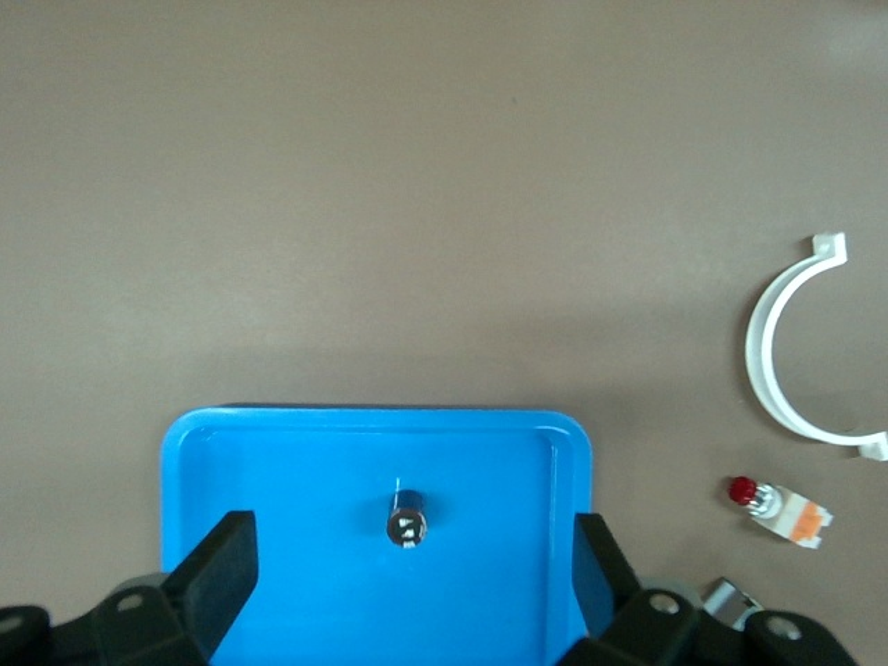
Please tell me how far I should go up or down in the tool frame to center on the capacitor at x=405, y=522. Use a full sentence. The gripper's vertical error to the capacitor at x=405, y=522, expressed in its own frame, is 3.7 inches down.
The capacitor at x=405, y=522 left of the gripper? yes
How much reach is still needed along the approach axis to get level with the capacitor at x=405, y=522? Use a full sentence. Ignoring sideways offset, the capacitor at x=405, y=522 is ahead of the fingertips along the gripper's axis by 8.9 inches.
